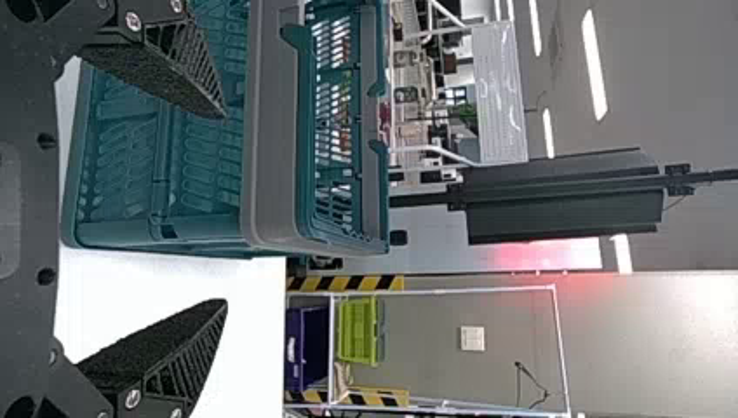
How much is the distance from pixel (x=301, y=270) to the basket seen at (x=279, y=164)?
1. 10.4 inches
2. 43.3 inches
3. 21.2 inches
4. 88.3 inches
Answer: 4
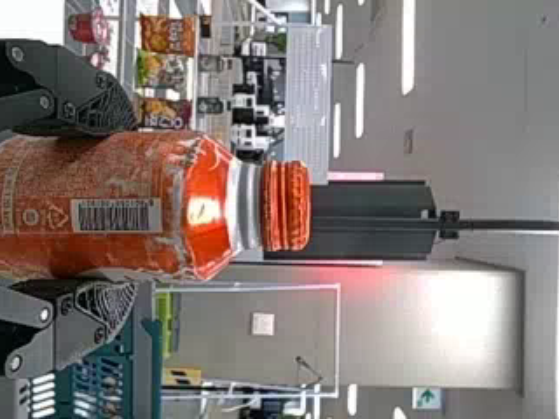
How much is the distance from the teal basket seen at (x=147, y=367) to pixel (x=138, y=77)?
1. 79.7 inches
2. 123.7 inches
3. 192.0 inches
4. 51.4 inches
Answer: 4
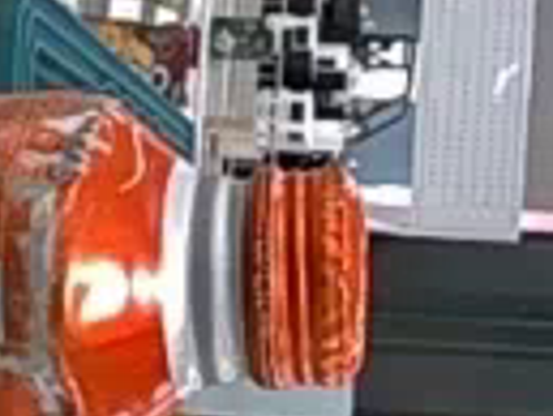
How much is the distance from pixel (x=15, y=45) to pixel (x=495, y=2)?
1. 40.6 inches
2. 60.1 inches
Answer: 2
